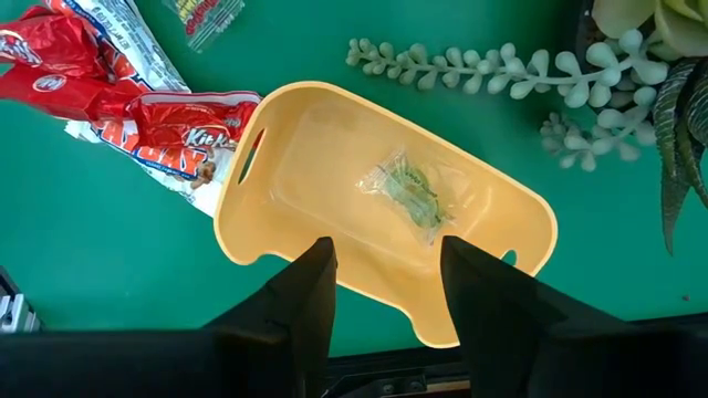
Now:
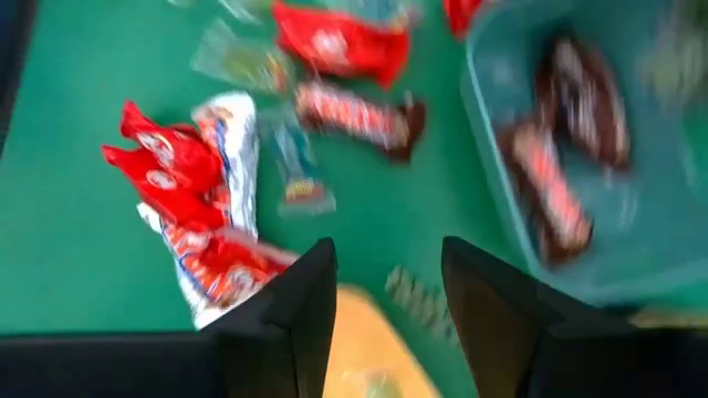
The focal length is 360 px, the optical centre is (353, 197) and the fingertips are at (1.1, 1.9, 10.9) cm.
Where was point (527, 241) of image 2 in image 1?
out of view
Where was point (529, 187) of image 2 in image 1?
out of view
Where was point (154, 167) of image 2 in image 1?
[38, 75]
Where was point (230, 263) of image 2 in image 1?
[178, 132]
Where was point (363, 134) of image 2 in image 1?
out of view
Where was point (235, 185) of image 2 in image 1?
[122, 43]
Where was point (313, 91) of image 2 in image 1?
out of view
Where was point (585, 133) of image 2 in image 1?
out of view
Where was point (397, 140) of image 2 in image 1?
out of view
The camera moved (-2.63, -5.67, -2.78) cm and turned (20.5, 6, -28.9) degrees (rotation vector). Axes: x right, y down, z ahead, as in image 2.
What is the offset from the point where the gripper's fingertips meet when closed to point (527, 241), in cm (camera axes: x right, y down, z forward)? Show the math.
In image 1: out of view, so can't triangulate
Estimated depth ≈ 22.1 cm
Right of the camera = (x - centre x) * depth / focal length = (527 - 353) * 22.1 / 360 = 10.7 cm
Down from the camera = (y - centre y) * depth / focal length = (241 - 197) * 22.1 / 360 = 2.7 cm
From the fingertips = (right, down, depth) - fingertips = (10.7, 2.7, 22.1) - (1.1, 1.9, 10.9) = (9.6, 0.8, 11.2) cm
Between the fingers? no
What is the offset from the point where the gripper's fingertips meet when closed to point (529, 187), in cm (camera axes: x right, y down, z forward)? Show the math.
In image 1: out of view, so can't triangulate
Estimated depth ≈ 21.6 cm
Right of the camera = (x - centre x) * depth / focal length = (529 - 353) * 21.6 / 360 = 10.6 cm
Down from the camera = (y - centre y) * depth / focal length = (187 - 197) * 21.6 / 360 = -0.6 cm
From the fingertips = (right, down, depth) - fingertips = (10.6, -0.6, 21.6) - (1.1, 1.9, 10.9) = (9.5, -2.5, 10.7) cm
Between the fingers? no
